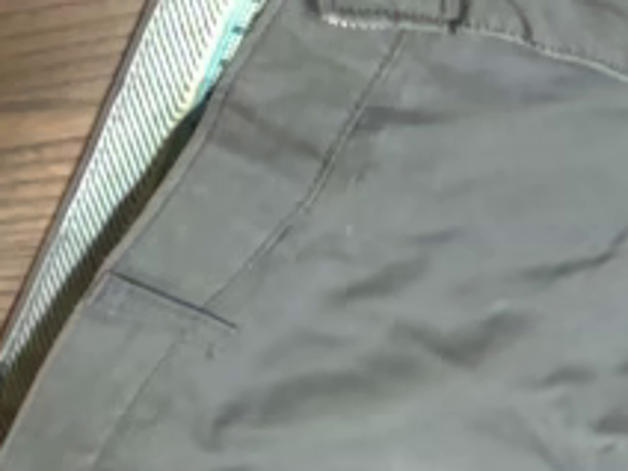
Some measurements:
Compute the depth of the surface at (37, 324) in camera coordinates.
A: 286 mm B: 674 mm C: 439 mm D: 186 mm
A
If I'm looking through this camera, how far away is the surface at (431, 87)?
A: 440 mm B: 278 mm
B
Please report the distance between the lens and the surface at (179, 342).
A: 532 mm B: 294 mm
B
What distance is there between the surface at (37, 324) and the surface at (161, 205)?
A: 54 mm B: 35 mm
A
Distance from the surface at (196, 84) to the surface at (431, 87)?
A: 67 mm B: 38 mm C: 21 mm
A
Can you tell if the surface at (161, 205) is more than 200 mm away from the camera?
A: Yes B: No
A
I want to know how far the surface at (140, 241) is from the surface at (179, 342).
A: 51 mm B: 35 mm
B
